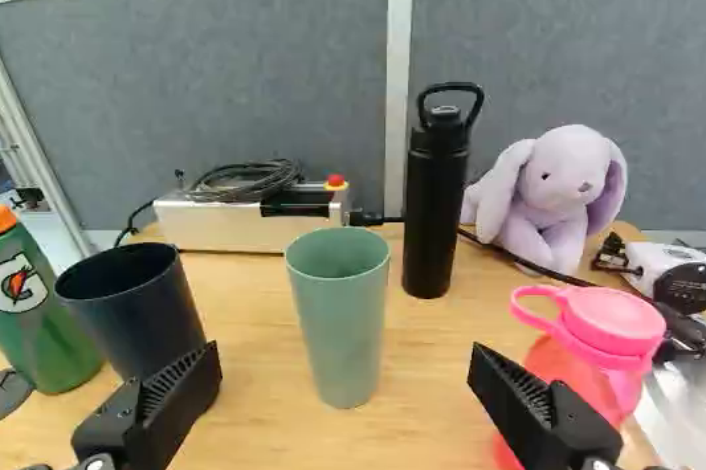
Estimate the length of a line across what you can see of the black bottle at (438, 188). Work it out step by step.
True span: about 6.8 cm
Endpoints: (405, 183), (463, 193)
Span in the image = sqrt((463 - 405)^2 + (193 - 183)^2) = 59 px
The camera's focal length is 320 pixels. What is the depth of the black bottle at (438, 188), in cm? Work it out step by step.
Distance = focal length * true span / span in the image = 320 * 6.8 / 59 = 36.9 cm
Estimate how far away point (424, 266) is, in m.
0.424
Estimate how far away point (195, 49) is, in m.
0.579
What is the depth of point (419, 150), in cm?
35.1
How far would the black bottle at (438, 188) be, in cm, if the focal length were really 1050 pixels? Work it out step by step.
Distance = focal length * true span / span in the image = 1050 * 6.8 / 59 = 121.0 cm
